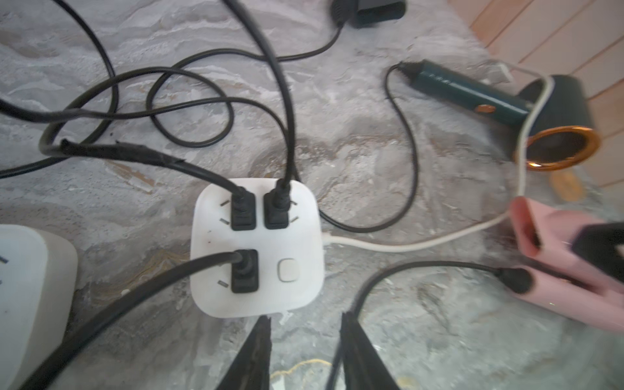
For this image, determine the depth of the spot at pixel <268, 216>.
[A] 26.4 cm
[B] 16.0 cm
B
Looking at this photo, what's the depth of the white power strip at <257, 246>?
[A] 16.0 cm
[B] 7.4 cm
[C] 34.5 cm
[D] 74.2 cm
A
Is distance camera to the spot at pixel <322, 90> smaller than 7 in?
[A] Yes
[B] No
B
